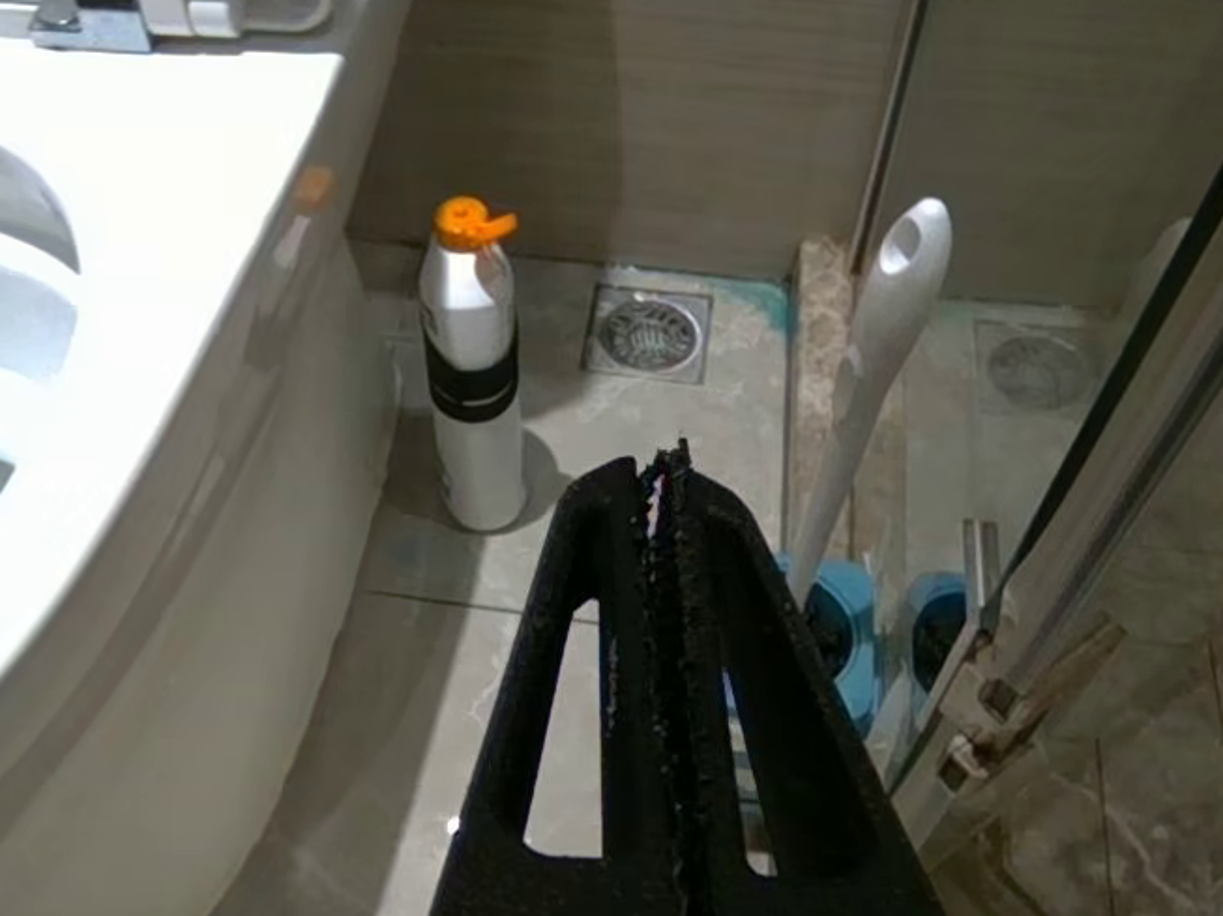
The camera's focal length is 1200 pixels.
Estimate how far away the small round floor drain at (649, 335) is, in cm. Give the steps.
True span ≈ 8.1 cm
Edge pixels: (597, 327), (697, 343)
Span in the image = √((697 − 597)² + (343 − 327)²) = 101 px
Distance from the camera = focal length × true span / span in the image = 1200 × 8.1 / 101 = 96.2 cm
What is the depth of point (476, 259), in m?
0.68
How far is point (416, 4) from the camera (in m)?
0.84
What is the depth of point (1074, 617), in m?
0.38
